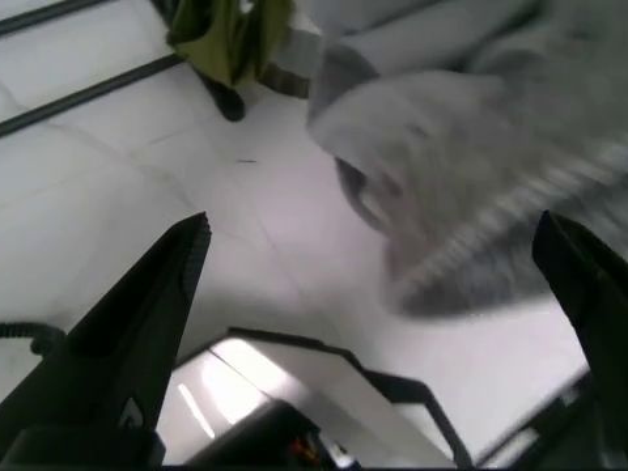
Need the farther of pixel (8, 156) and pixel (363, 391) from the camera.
pixel (8, 156)

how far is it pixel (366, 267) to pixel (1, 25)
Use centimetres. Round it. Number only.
72

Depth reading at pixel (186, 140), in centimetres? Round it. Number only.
75

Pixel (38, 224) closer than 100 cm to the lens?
yes

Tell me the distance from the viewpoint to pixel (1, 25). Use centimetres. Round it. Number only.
68

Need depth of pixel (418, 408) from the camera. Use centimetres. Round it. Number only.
56

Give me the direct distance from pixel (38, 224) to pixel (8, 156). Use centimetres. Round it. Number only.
11

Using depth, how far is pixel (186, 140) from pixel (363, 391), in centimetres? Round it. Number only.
51

